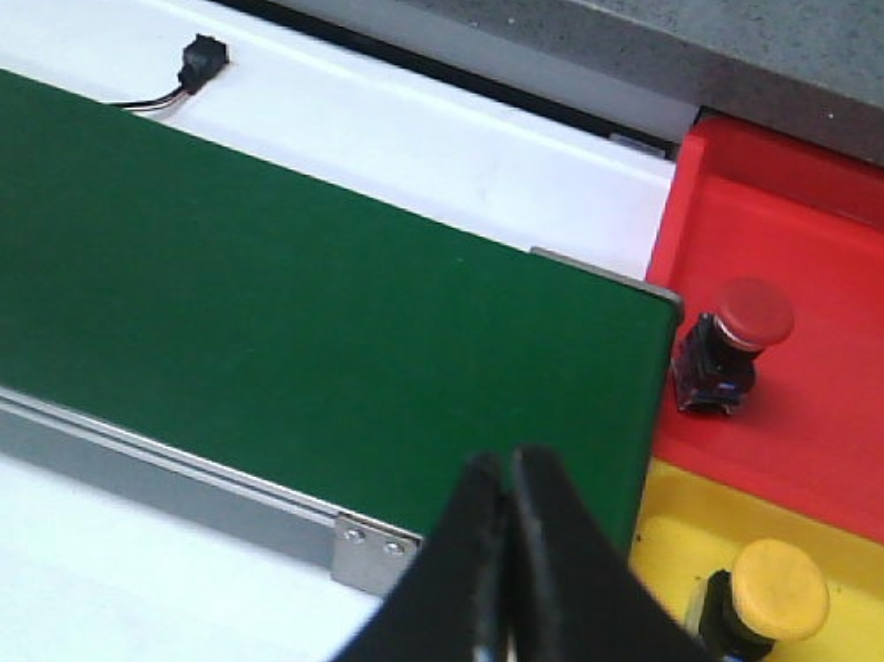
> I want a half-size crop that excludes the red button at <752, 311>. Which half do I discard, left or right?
right
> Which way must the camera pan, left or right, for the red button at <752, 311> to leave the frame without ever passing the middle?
left
